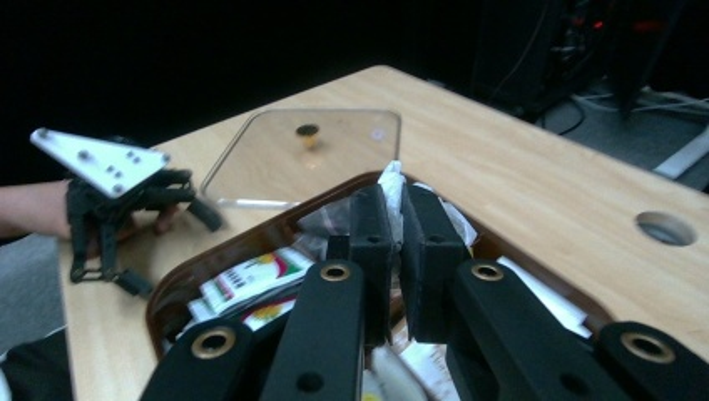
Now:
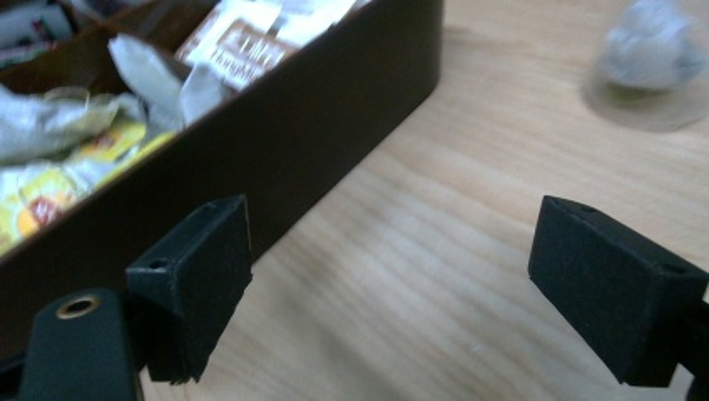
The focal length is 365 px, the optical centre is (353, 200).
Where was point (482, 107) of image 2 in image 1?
out of view
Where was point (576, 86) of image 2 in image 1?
out of view
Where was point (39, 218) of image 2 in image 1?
out of view
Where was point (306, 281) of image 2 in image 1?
out of view
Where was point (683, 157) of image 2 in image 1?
out of view
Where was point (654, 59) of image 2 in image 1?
out of view
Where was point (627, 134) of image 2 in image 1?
out of view
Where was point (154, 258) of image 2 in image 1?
on the gripper
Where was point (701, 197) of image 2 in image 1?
out of view
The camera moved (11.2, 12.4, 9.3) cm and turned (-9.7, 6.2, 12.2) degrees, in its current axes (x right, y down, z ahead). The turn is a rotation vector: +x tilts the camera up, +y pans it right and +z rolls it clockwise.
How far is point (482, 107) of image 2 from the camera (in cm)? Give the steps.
Same point in image 1: out of view, so can't triangulate
Depth by eye ≈ 17.5 cm
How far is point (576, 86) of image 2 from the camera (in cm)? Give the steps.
Same point in image 1: out of view, so can't triangulate
Depth by eye ≈ 17.6 cm
